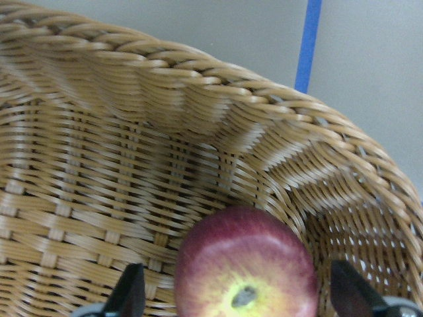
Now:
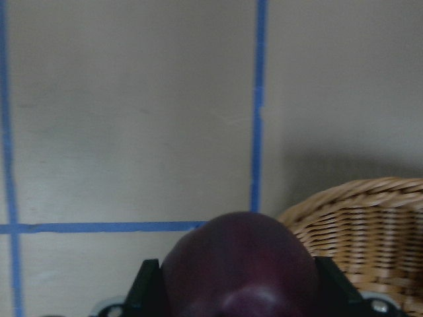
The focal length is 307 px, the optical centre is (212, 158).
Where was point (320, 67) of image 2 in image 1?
out of view
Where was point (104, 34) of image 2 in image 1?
out of view
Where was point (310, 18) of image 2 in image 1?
out of view
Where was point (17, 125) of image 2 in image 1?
out of view
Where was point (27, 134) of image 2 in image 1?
out of view
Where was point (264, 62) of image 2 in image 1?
out of view
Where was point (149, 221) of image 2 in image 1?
out of view
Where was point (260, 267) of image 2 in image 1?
out of view
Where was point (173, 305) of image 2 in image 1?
moved
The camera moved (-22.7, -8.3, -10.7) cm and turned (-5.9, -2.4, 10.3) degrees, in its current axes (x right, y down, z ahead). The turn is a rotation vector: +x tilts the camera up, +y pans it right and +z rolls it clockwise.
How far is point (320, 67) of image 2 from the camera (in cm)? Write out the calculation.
Match in image 1: out of view, so can't triangulate
Depth by eye ~ 29.3 cm
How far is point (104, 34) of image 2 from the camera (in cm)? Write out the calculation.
Match in image 1: out of view, so can't triangulate
Depth by eye ~ 28.0 cm
